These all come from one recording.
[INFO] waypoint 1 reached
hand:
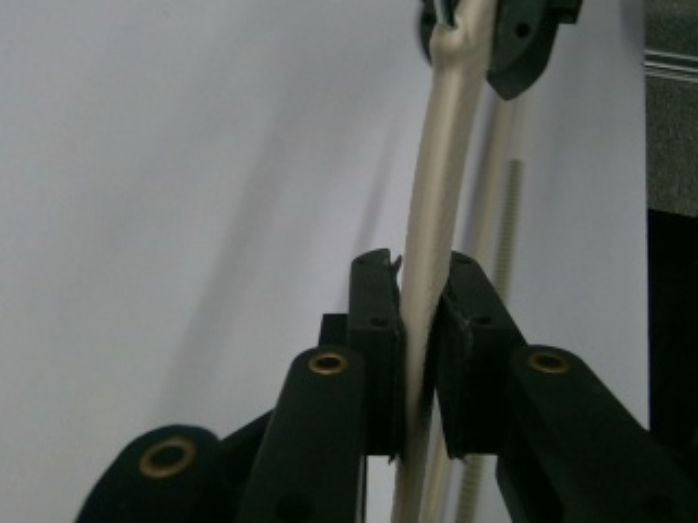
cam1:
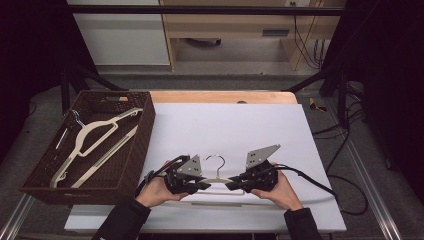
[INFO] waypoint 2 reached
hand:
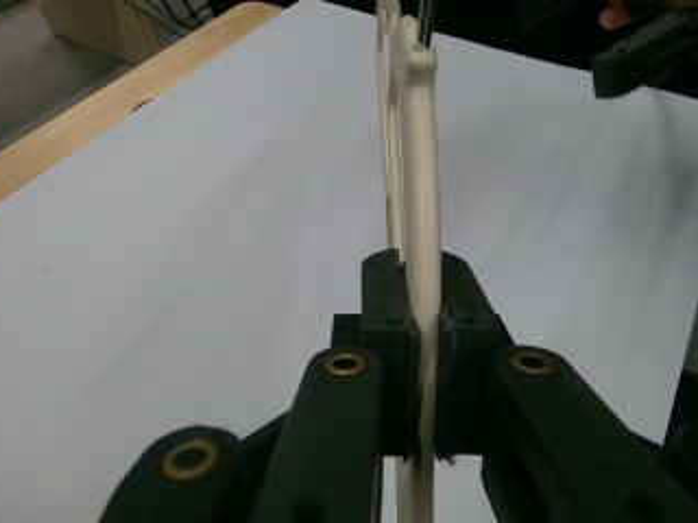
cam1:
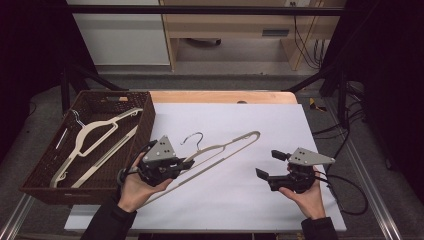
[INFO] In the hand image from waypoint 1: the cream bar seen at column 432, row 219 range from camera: 8.5 centimetres
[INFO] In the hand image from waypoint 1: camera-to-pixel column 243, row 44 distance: 27.1 centimetres
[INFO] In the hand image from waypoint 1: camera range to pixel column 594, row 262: 20.1 centimetres
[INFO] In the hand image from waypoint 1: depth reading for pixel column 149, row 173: 23.5 centimetres
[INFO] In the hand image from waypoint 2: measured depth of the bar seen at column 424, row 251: 8.6 centimetres
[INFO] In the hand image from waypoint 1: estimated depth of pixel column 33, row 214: 22.8 centimetres
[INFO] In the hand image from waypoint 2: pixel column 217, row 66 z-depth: 50.5 centimetres
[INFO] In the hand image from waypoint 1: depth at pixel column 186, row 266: 21.1 centimetres
